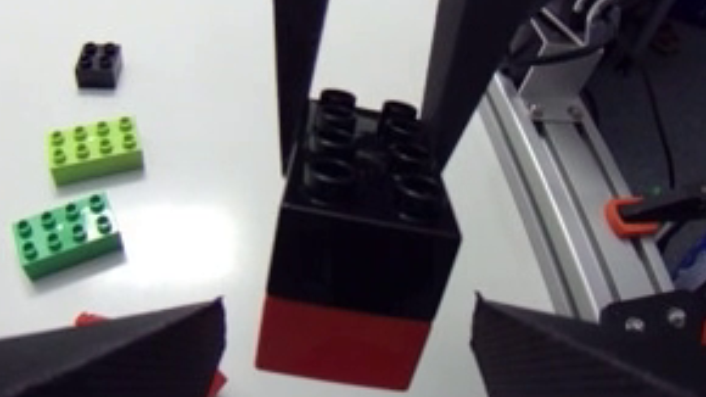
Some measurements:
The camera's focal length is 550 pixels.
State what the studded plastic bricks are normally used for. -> They are toy building blocks that snap together to make structures.
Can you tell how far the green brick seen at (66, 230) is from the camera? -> 29.1 cm
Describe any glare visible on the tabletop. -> A bright white reflection shines on the table to the right of the green bricks.
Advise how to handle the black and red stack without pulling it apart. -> Grip it firmly by its flat sides and avoid twisting or tilting one layer against the other.
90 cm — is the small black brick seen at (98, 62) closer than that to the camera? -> Yes
